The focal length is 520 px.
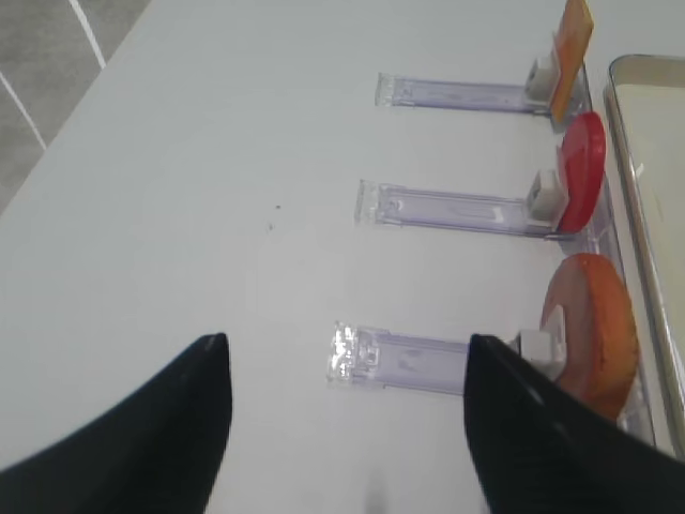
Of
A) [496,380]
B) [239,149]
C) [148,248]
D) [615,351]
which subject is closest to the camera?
[496,380]

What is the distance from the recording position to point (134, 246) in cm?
39.0

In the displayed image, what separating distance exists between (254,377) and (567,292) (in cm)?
19.0

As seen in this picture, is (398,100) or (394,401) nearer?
(394,401)

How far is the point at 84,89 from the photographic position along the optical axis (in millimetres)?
509

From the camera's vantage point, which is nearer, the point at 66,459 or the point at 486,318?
the point at 66,459

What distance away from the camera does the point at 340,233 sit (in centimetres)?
39.2

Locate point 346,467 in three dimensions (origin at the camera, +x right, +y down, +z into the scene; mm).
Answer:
(1, 131, 294)

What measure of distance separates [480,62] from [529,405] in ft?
1.560

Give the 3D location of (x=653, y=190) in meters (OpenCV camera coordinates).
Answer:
(0.240, -0.033, 0.409)

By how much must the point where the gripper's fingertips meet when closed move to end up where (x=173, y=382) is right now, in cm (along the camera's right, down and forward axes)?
(-3.1, -0.2, -2.8)

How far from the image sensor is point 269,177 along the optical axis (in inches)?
16.89

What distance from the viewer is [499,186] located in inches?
16.32

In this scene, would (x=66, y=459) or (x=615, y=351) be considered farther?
(x=615, y=351)

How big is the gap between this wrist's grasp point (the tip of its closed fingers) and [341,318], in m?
0.230

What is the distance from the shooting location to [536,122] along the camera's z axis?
0.456 m

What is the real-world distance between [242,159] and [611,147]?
1.007 feet

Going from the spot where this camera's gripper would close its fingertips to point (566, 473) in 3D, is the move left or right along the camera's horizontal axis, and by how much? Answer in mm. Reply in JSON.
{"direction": "right", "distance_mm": 28}

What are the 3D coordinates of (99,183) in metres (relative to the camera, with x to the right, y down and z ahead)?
(-0.199, -0.040, 0.430)

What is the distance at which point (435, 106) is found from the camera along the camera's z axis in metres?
0.474

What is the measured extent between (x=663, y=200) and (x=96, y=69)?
52.3cm

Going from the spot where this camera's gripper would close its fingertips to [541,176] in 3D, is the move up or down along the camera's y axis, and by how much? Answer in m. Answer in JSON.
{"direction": "up", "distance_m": 0.068}

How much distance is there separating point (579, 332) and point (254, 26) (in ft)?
1.495

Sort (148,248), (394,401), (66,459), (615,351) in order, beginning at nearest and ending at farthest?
(66,459), (615,351), (394,401), (148,248)

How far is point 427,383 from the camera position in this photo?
0.321 meters

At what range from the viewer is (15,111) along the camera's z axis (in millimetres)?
499

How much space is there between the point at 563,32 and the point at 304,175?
0.242m
